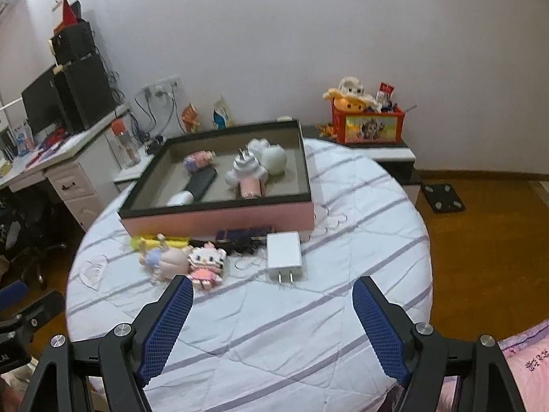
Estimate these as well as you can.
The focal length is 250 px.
Poking the baby doll at (163,259) so it moves toward the image's vertical centre line: left or right side? Format: JSON
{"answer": "left"}

After img = np.fliplr(img), which side of the baby doll at (163,259) is the white charger plug at (284,254) on, right or left? Format: JSON
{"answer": "left"}

Rotating the image by a half turn, which half holds the low cabinet at (381,152), left or right? Format: JSON
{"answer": "left"}

